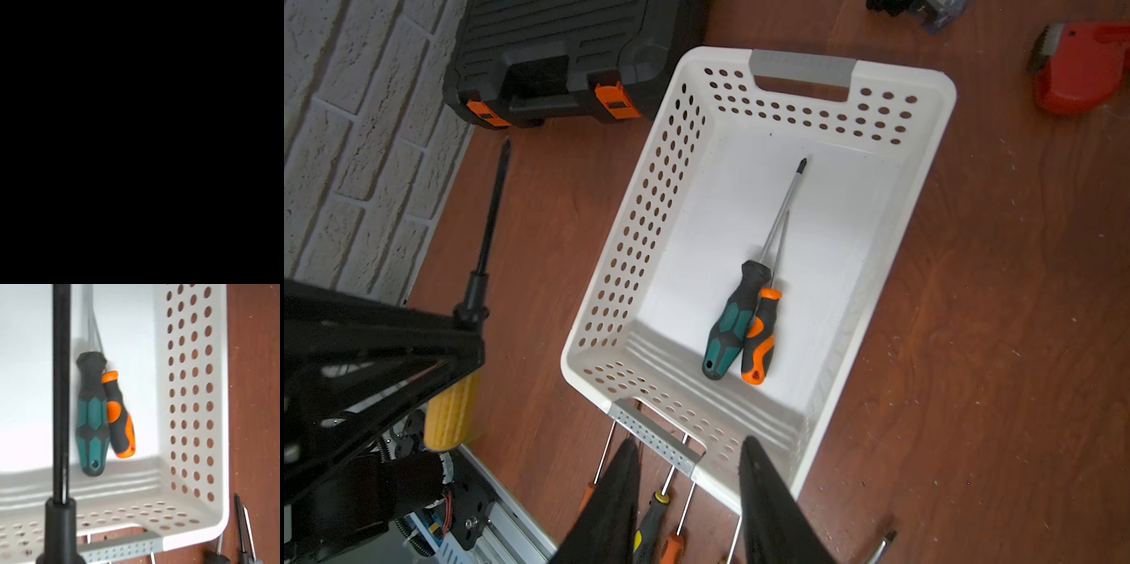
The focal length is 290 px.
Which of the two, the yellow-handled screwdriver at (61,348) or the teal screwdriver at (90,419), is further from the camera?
The teal screwdriver.
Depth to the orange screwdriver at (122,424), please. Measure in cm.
27.7 cm.
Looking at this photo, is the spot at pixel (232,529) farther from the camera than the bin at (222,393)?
Yes.
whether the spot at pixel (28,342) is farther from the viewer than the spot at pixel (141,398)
No.
